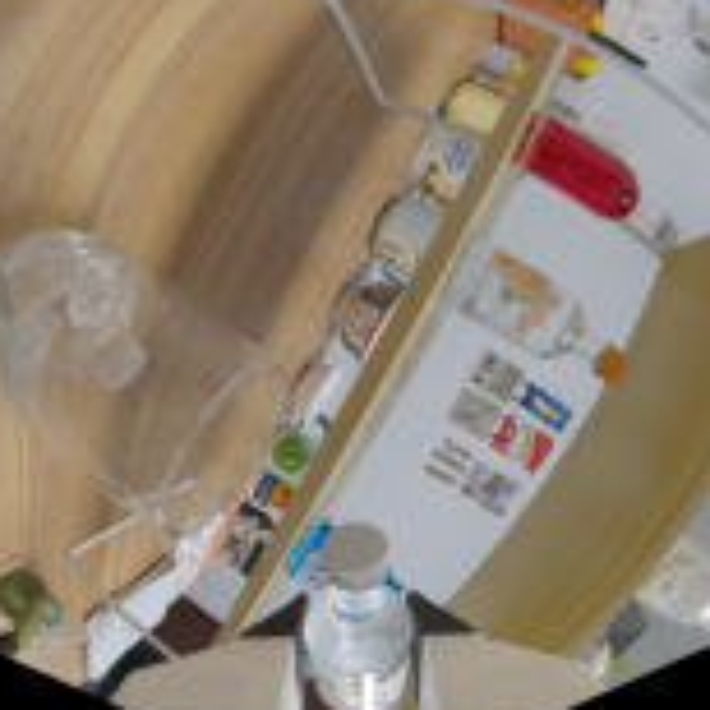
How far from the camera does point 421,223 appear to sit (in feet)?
1.77

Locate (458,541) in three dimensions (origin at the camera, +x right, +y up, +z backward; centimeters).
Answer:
(57.7, -100.8, -198.4)

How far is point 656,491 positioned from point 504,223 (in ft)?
6.34

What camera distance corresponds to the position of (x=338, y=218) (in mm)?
442

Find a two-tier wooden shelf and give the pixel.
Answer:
(486,232)

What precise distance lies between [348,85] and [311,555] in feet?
1.17

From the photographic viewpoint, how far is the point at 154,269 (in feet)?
0.39

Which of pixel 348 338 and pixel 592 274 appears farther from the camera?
pixel 592 274

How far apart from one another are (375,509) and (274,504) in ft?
5.11

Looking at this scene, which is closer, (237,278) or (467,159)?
(237,278)

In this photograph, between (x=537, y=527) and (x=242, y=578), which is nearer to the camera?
(x=537, y=527)

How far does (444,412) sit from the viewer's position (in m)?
1.97

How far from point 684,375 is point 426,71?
0.43 m

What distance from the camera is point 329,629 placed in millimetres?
96

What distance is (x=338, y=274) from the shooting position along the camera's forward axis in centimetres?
54.2

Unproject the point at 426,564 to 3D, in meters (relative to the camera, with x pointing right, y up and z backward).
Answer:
(0.415, -1.178, -2.038)

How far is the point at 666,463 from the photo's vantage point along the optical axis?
0.557 feet

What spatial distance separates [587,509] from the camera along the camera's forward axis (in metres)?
0.23
